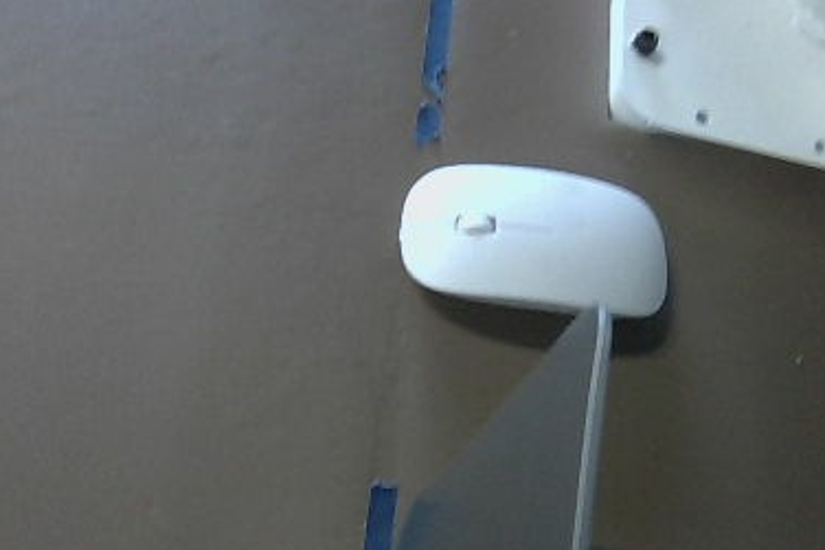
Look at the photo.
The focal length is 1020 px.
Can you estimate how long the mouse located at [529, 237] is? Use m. 0.109 m
